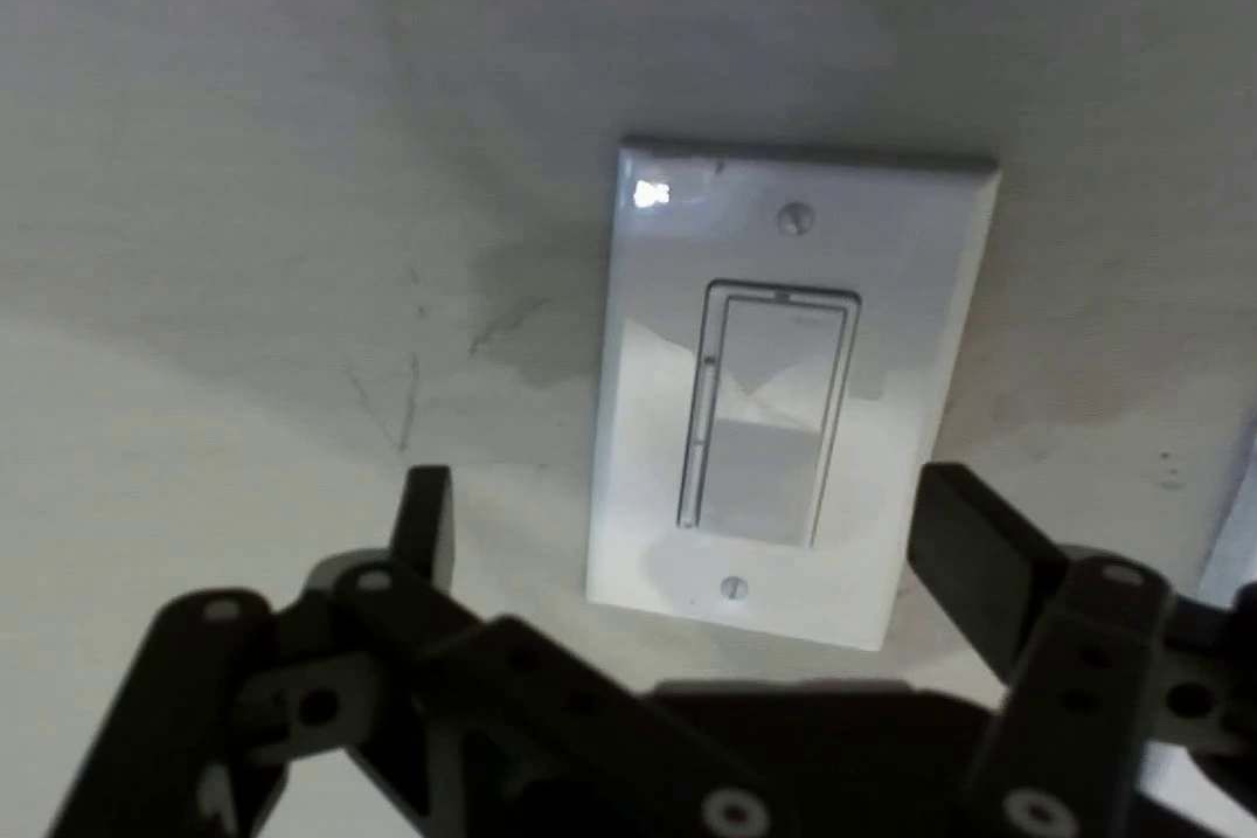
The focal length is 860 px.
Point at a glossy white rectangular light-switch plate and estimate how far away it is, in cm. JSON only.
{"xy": [796, 261], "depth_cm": 18.9}
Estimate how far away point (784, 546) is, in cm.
21.5
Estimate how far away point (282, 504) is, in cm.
25.2
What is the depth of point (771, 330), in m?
0.194
